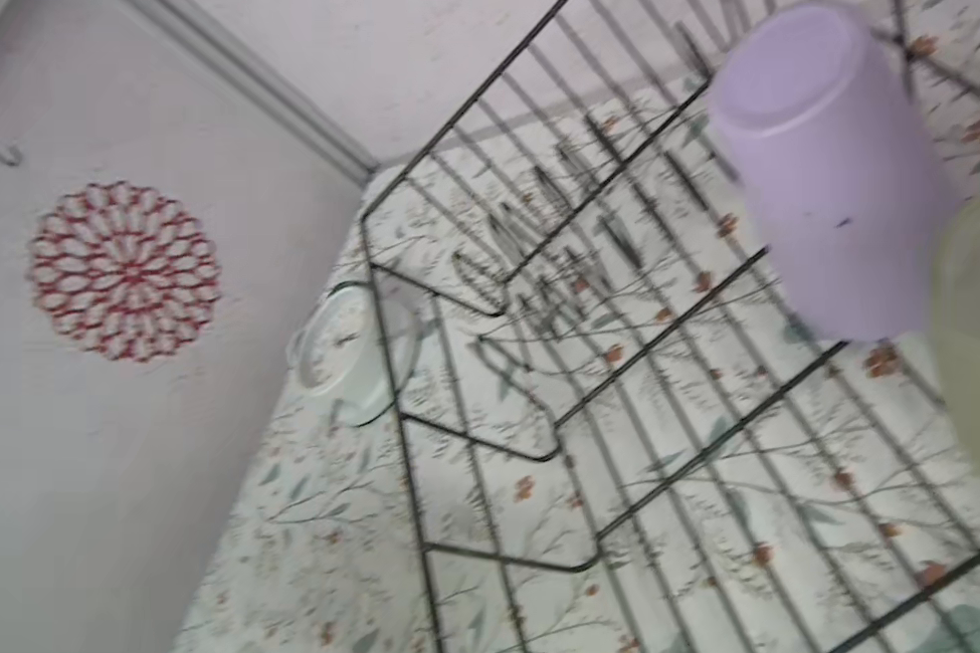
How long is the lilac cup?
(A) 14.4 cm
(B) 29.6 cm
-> A
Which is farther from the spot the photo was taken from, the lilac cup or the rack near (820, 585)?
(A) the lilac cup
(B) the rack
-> B
